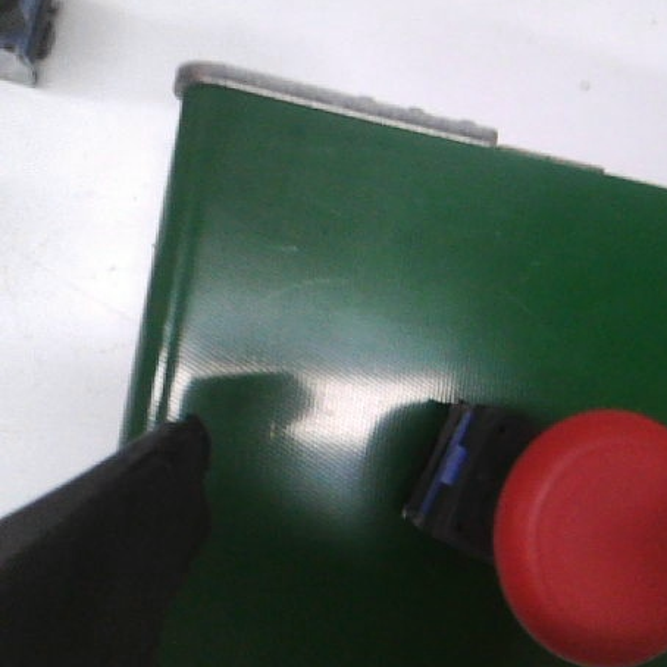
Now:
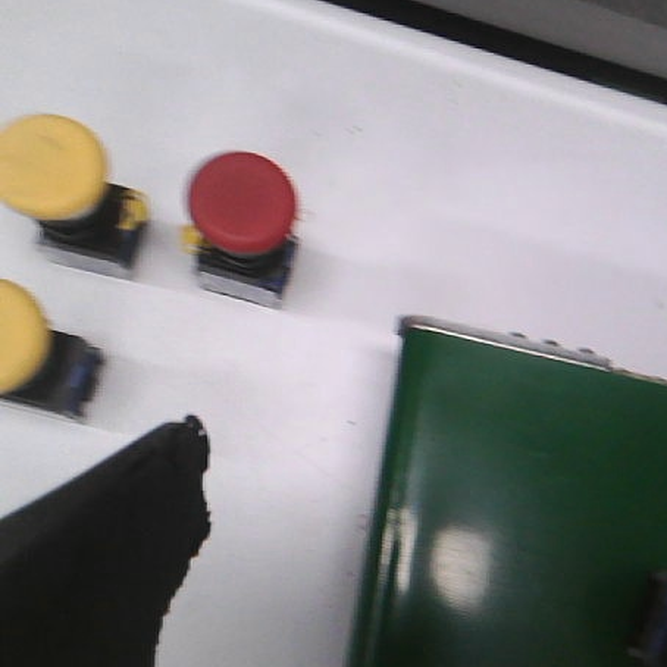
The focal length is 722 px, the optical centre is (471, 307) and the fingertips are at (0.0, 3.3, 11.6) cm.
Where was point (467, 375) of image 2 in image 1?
[277, 150]
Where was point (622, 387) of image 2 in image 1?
[505, 166]
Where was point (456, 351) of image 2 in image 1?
[261, 116]
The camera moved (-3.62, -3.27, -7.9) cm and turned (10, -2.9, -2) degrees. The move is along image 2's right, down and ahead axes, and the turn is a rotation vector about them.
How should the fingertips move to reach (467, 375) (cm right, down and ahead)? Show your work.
Same point in image 1: (277, 150)
Lens distortion: small
Corrected for the turn = (277, 150) rotated by (-10, 2.9, 2) degrees = (323, 274)
Disparity in x = 323 - 467 = -144 px
Pixels from centre = 323 - 471 = -148 px
Depth = (focal length * move right - pixels from centre * move ahead) / disparity = (722 * (-3.62) - (-148) * (-7.9)) / (-144) = (-2613.64 - 1169.2) / (-144) = -3782.84 / (-144) = 26.3 cm
Right of the camera = (x - centre x) * depth / focal length = (467 - 471) * 26.3 / 722 = -0.1 cm
Down from the camera = (y - centre y) * depth / focal length = (375 - 307) * 26.3 / 722 = 2.5 cm
From the fingertips = (right, down, depth) - fingertips = (-0.1, 2.5, 26.3) - (0.0, 3.3, 11.6) = (-0.1, -0.8, 14.7) cm
If I closed now, would that point be between the fingertips? no
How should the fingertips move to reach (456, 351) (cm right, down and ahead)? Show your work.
Same point in image 1: (261, 116)
Lens distortion: small
Corrected for the turn = (261, 116) rotated by (-10, 2.9, 2) degrees = (310, 242)
Disparity in x = 310 - 456 = -146 px
Pixels from centre = 310 - 471 = -161 px
Depth = (focal length * move right - pixels from centre * move ahead) / disparity = (722 * (-3.62) - (-161) * (-7.9)) / (-146) = (-2613.64 - 1271.9) / (-146) = -3885.54 / (-146) = 26.6 cm
Right of the camera = (x - centre x) * depth / focal length = (456 - 471) * 26.6 / 722 = -0.6 cm
Down from the camera = (y - centre y) * depth / focal length = (351 - 307) * 26.6 / 722 = 1.6 cm
From the fingertips = (right, down, depth) - fingertips = (-0.6, 1.6, 26.6) - (0.0, 3.3, 11.6) = (-0.6, -1.7, 15.0) cm
If I closed now, would that point be between the fingertips? no
